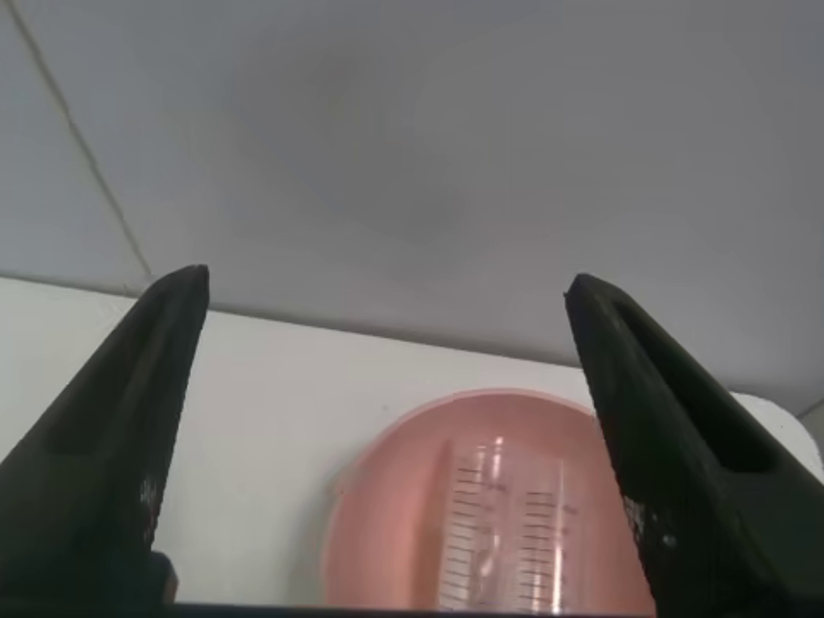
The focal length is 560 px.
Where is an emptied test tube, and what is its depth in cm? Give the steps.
Position in the image: (508, 572)
Edges: (444, 522), (578, 527)
Size in the image = √((578 − 444)² + (527 − 522)²) = 134 px
True size ≈ 6.0 cm
Depth = focal length × true size ÷ size in the image = 560 × 6.0 ÷ 134 = 25.1 cm
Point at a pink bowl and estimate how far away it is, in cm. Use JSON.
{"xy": [383, 546], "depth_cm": 23.9}
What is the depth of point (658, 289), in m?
0.261
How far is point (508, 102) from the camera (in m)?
0.199
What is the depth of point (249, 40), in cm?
19.9
